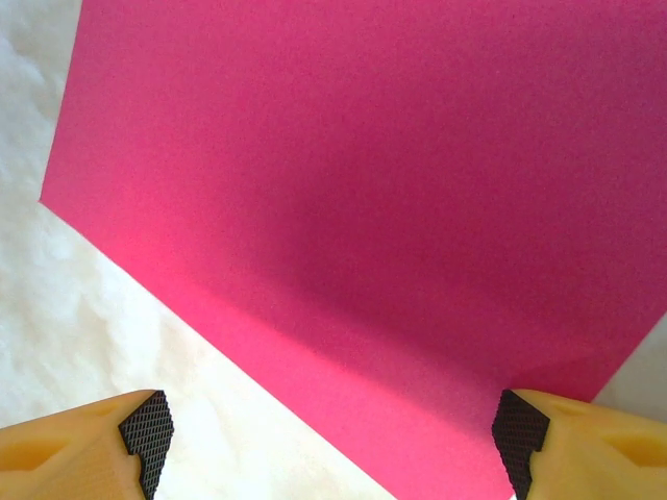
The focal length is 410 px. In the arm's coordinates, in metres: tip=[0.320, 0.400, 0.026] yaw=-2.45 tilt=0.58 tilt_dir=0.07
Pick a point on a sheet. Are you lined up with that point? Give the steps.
Sheet: pixel (365, 188)
Spot straight below the gripper: (366, 380)
Error right in the picture ≈ 0.000 m
Error up in the picture ≈ 0.050 m
Picture right, in the arm's axes = (cos(yaw), sin(yaw)) = (cos(-2.45), sin(-2.45)) = (-0.770, -0.638)
Picture up, in the arm's axes = (-sin(yaw), cos(yaw)) = (0.638, -0.770)
Move = error right × picture right + error up × picture up = 0.000 × (-0.770, -0.638) + 0.050 × (0.638, -0.770) = (0.032, -0.039) m
New position = tip + move = (0.320, 0.400) + (0.032, -0.039) = (0.352, 0.361) m
Distance to move = √(0.032² + (-0.039)²) = 0.050 m
Lined up (within 0.02 m)? 0.050 ≥ 0.02, so no
